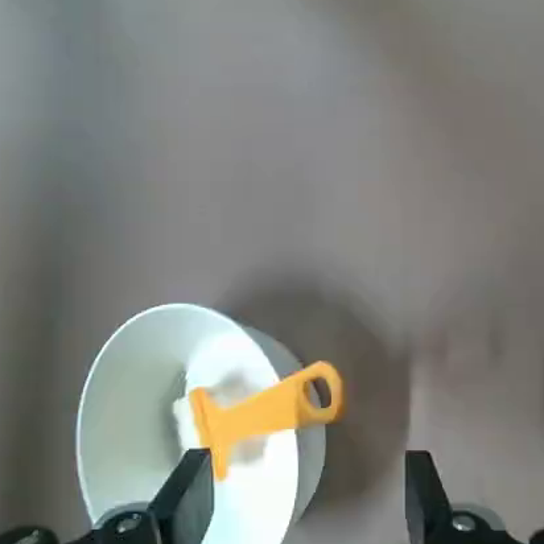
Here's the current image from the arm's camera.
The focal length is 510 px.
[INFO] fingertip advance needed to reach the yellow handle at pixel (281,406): 24 millimetres.
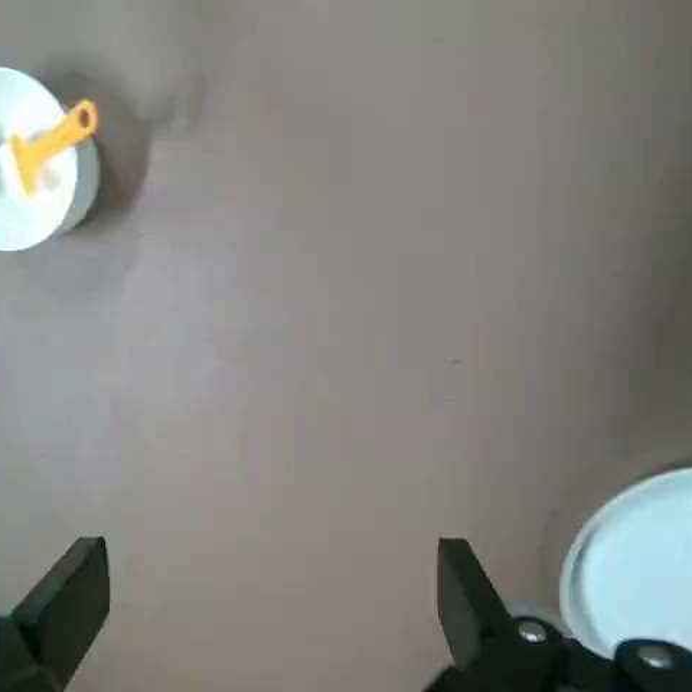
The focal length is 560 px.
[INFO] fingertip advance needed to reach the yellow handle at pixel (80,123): 208 millimetres.
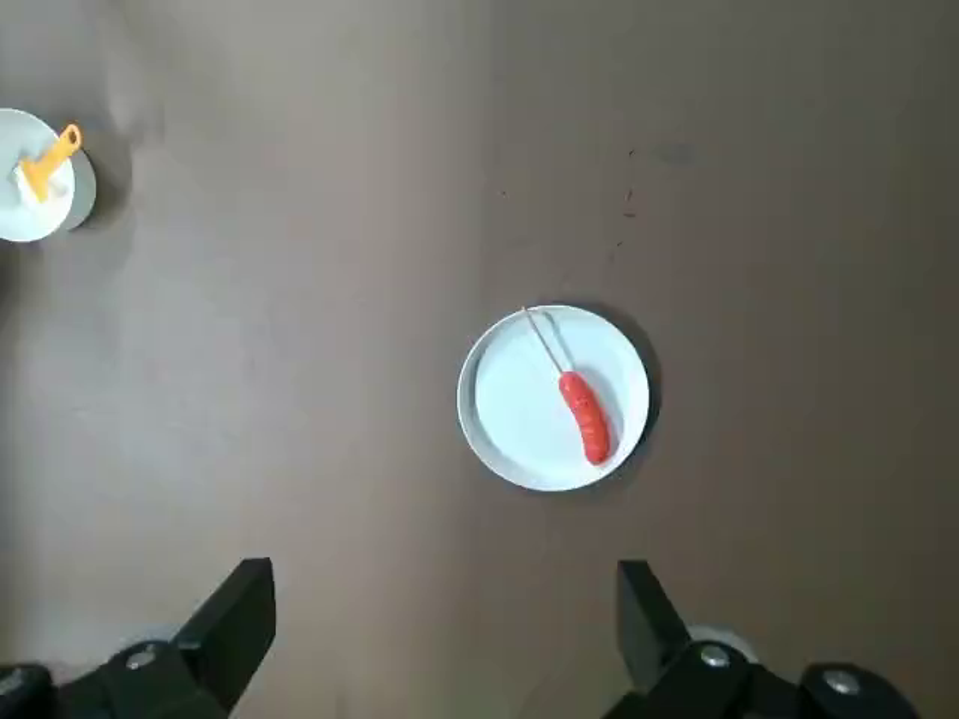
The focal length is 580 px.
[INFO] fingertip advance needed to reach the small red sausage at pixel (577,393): 389 millimetres.
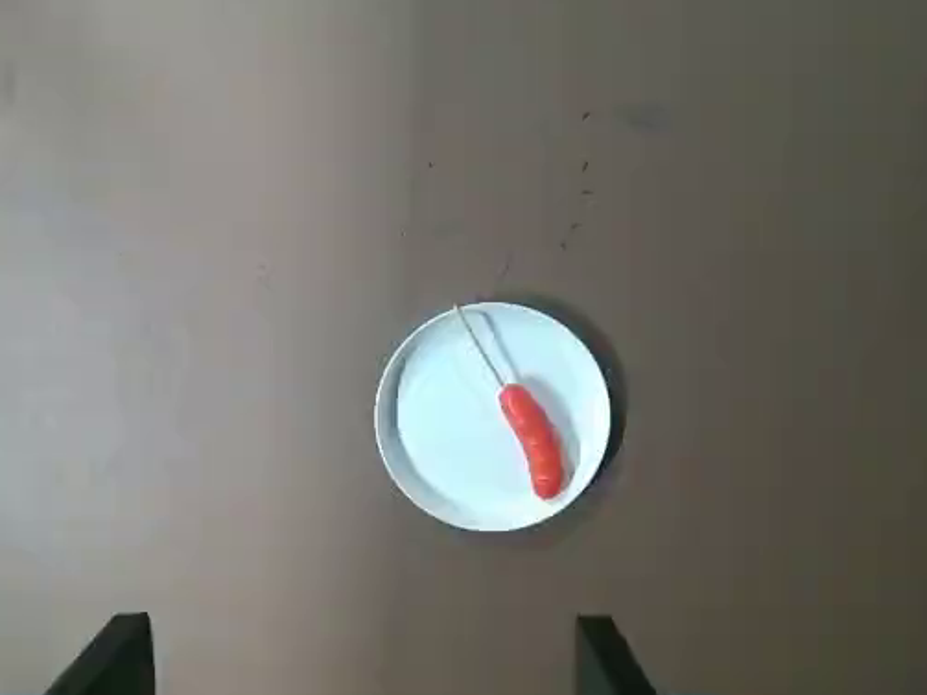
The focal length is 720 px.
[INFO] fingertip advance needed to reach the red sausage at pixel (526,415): 390 millimetres.
